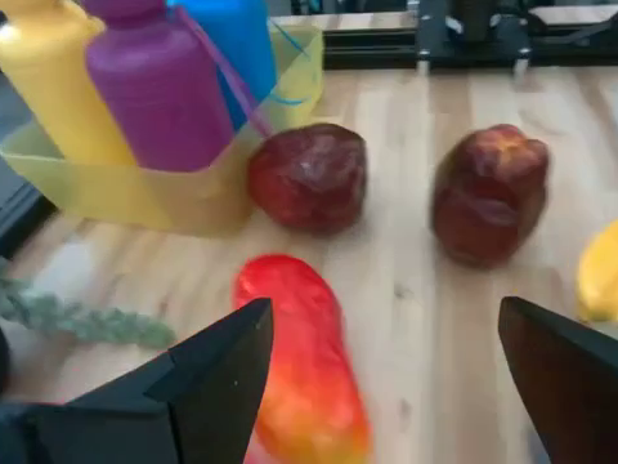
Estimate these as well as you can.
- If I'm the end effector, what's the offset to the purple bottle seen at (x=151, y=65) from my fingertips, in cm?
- 12.5 centimetres left / 6.6 centimetres up / 15.4 centimetres forward
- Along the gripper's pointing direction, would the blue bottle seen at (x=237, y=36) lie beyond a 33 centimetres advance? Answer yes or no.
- no
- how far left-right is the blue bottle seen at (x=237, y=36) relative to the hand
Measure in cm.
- 9.5 centimetres left
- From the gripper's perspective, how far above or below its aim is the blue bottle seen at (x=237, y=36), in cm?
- 8.8 centimetres up
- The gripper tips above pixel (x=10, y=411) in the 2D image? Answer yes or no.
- yes
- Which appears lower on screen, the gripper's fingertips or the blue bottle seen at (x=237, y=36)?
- the gripper's fingertips
